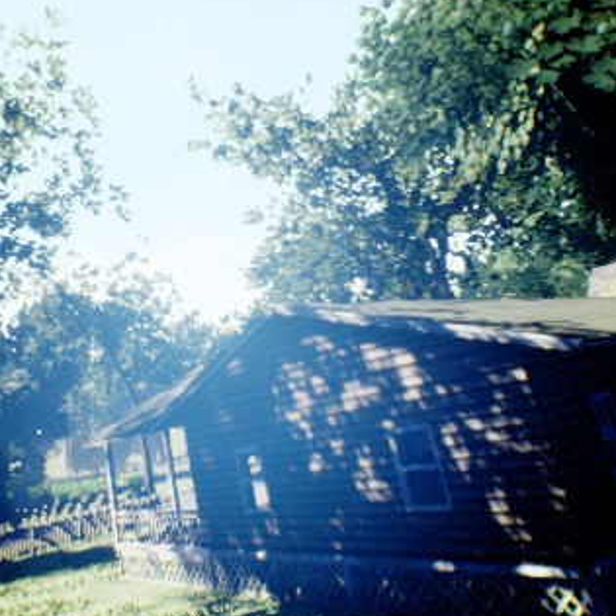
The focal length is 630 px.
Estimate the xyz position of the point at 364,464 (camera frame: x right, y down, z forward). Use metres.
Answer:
(1.04, 3.24, 14.26)

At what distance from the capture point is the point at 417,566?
1338cm

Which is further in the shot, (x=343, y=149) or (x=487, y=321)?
(x=343, y=149)

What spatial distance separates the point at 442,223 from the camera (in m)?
34.9

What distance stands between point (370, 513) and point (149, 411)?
10.0 metres

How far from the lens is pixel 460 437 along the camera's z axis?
1276 centimetres

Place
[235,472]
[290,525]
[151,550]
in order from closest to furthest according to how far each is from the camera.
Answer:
[290,525] → [235,472] → [151,550]

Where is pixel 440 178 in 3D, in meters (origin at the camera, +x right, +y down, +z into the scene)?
(6.35, -6.59, 32.57)

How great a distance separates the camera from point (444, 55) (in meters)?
15.1

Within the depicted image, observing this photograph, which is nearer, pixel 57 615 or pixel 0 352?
pixel 57 615

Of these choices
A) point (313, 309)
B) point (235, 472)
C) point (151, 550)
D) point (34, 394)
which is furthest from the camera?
point (34, 394)

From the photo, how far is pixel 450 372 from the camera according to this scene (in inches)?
505

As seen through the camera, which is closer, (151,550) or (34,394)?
(151,550)

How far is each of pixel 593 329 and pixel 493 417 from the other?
2.39 meters

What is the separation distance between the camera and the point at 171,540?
20.8 metres

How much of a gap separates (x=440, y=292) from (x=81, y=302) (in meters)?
30.7

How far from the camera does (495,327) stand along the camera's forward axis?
38.8 ft

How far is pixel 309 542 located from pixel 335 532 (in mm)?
873

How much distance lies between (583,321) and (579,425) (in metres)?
2.60

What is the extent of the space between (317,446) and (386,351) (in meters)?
3.01

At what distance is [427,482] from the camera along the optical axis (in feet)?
82.4

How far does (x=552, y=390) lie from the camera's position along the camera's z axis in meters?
12.5

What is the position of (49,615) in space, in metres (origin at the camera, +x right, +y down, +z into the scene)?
(-7.33, 8.57, 17.56)
